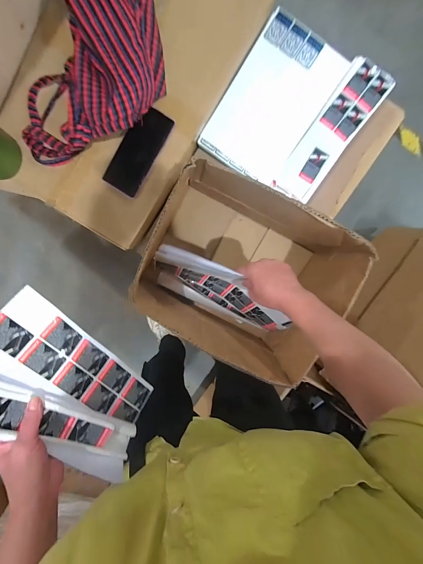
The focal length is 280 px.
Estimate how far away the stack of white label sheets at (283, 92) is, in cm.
56.6
